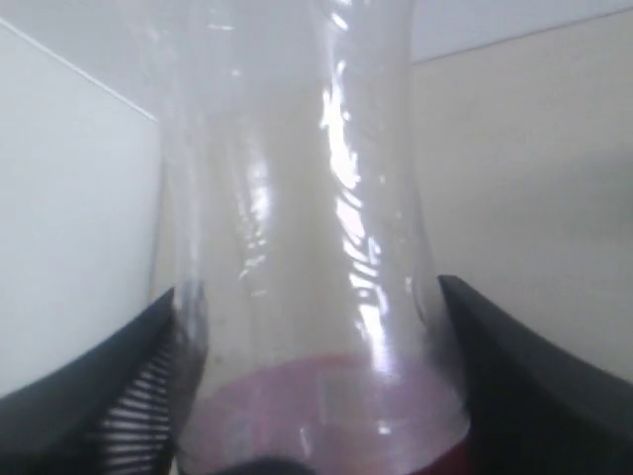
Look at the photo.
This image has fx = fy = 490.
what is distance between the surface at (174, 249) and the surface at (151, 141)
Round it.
6 in
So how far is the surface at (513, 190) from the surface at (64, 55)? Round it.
18 in
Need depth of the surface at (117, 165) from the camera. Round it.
23 in
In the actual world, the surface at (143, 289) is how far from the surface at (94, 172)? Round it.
6 in
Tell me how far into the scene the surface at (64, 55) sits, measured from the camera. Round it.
19 in
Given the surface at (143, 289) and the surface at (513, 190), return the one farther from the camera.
the surface at (143, 289)
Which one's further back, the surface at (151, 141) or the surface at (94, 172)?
the surface at (151, 141)
